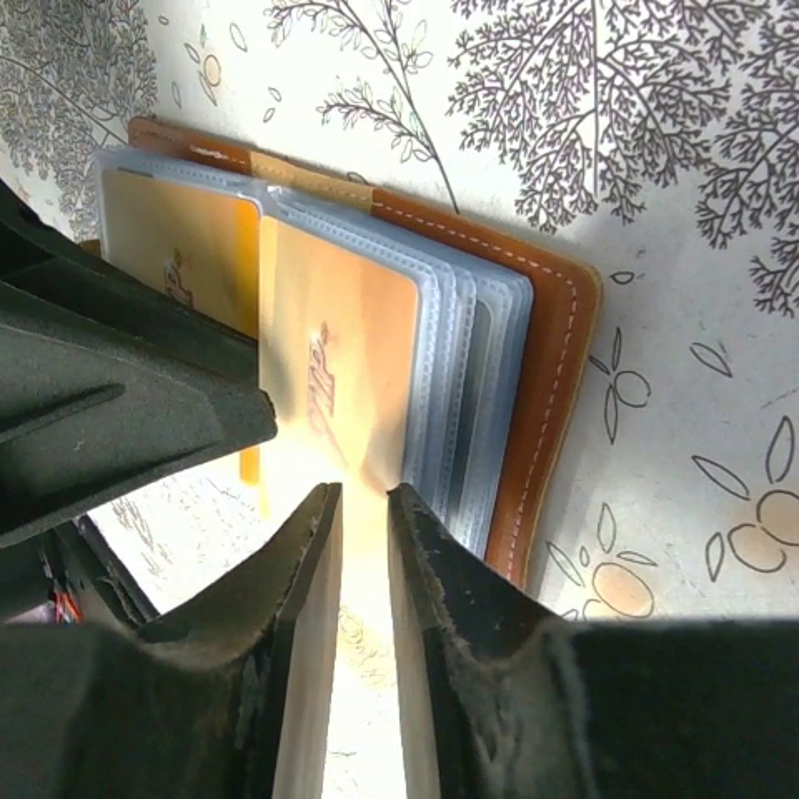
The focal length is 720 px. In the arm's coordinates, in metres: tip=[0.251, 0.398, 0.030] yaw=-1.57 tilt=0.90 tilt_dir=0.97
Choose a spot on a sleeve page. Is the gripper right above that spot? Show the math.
Sleeve page: pixel (338, 368)
Spot straight below the gripper: (441, 457)
Offset right in the picture: about -0.018 m
Offset up in the picture: about 0.021 m
Picture right, in the arm's axes = (cos(yaw), sin(yaw)) = (cos(-1.57), sin(-1.57)) = (0.001, -1.000)
Picture up, in the arm's axes = (-sin(yaw), cos(yaw)) = (1.000, 0.001)
Move = offset right * picture right + offset up * picture up = -0.018 * (0.001, -1.000) + 0.021 * (1.000, 0.001) = (0.021, 0.018) m
New position = tip + move = (0.251, 0.398) + (0.021, 0.018) = (0.272, 0.416) m
Length of the move = sqrt(0.021^2 + 0.018^2) = 0.028 m
Lined up (within 0.02 m)? 0.028 >= 0.02, so no
